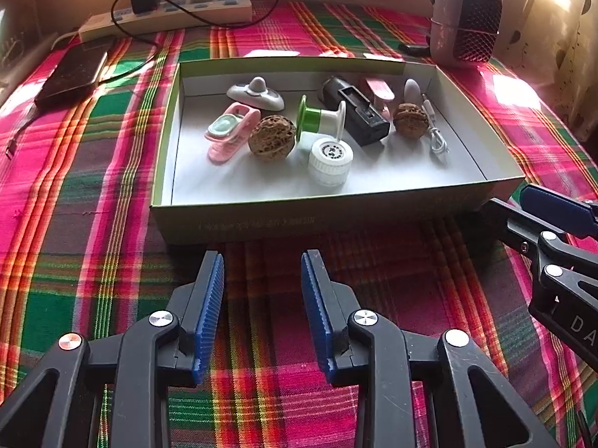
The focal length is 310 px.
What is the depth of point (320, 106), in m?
0.245
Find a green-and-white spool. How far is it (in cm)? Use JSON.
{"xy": [314, 120], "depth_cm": 19.8}
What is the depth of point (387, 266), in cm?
15.6
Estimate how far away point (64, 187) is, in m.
0.189
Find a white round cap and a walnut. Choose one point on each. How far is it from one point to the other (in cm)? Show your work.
White round cap: pixel (331, 158), depth ~ 18.1 cm
Walnut: pixel (270, 140), depth ~ 18.6 cm
Difference in the image plane ~ 3.8 cm
Depth difference = 18.6 - 18.1 = 0.5 cm
Total distance = sqrt(difference in the image plane**2 + depth difference**2) = sqrt(3.8**2 + 0.5**2) = 3.8 cm
